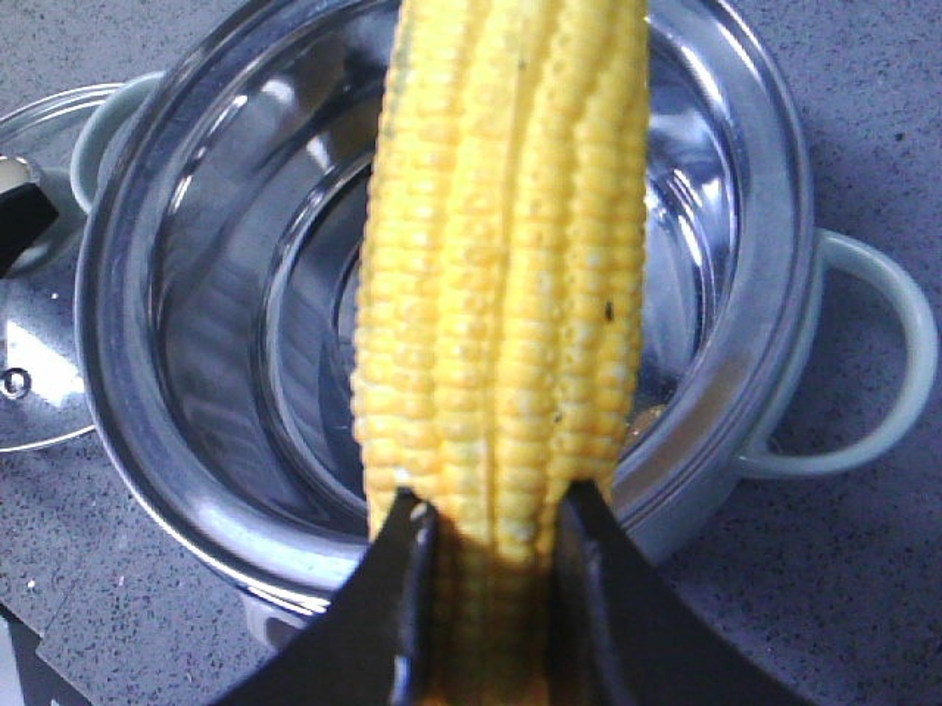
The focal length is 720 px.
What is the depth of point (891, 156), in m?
0.335
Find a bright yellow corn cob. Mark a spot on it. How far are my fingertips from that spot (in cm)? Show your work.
Where the fingertips would meet: at (480, 533), depth ≈ 11.7 cm
Bright yellow corn cob: at (498, 324), depth ≈ 10.6 cm
Ahead = object depth − fingertip depth = 10.6 − 11.7 = -1.1 cm
Right of the fingertips ≈ 0.2 cm
Down from the fingertips ≈ -3.4 cm
Straight-line distance = √(ahead² + right² + down²) = √((-1.1)² + 0.2² + (-3.4)²) = 3.6 cm
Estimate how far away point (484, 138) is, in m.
0.107
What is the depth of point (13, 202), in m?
0.347
